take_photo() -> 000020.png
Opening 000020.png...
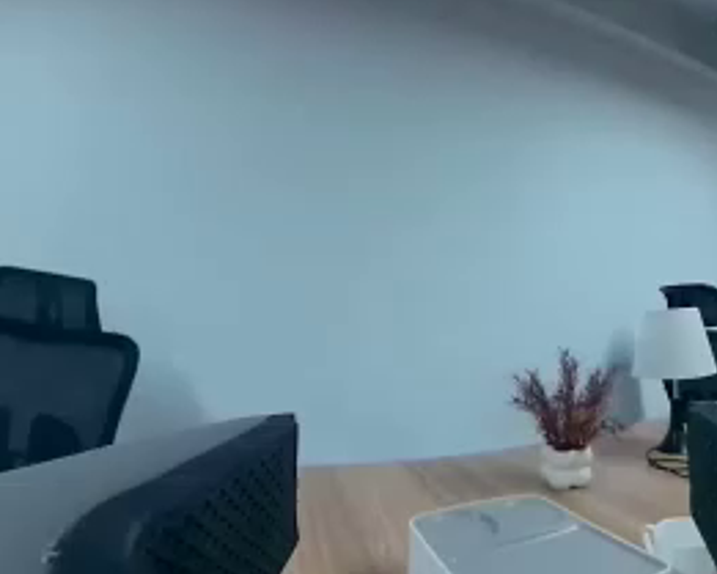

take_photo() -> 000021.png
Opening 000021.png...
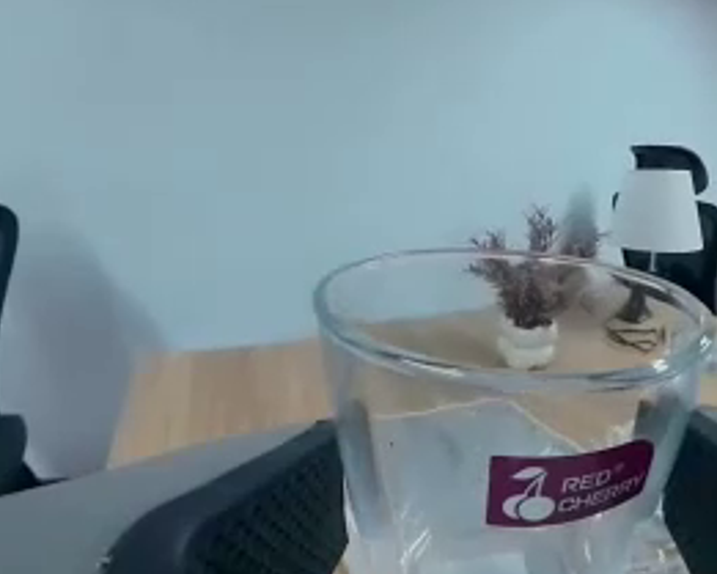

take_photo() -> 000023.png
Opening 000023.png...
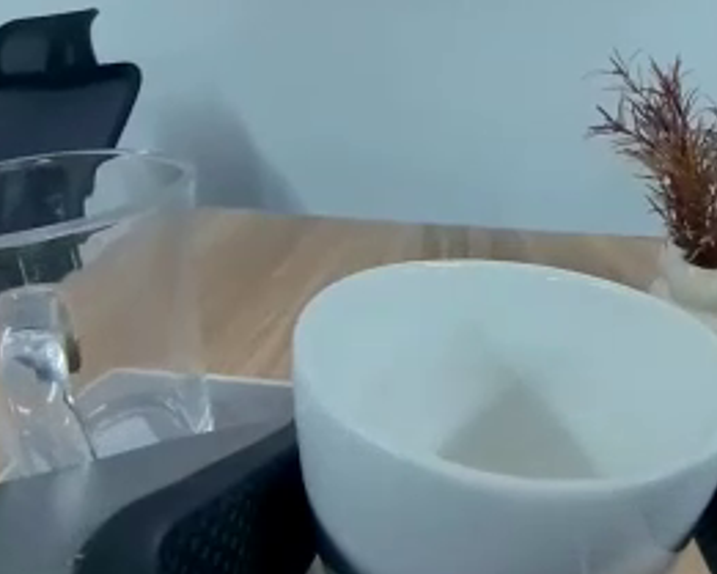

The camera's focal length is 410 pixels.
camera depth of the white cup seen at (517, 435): 0.11 metres
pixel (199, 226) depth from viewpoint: 0.58 metres
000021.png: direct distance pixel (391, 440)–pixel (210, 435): 0.51 metres
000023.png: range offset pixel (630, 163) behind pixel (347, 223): 0.26 metres
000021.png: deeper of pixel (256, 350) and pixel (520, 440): pixel (256, 350)
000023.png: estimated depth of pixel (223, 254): 0.50 metres
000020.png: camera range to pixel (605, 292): 1.55 metres
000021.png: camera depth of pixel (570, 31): 1.19 metres
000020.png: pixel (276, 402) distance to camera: 1.41 metres
